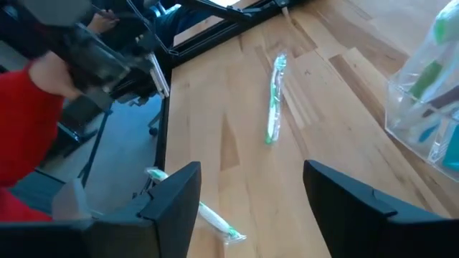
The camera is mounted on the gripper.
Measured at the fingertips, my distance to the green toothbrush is 25.7cm.
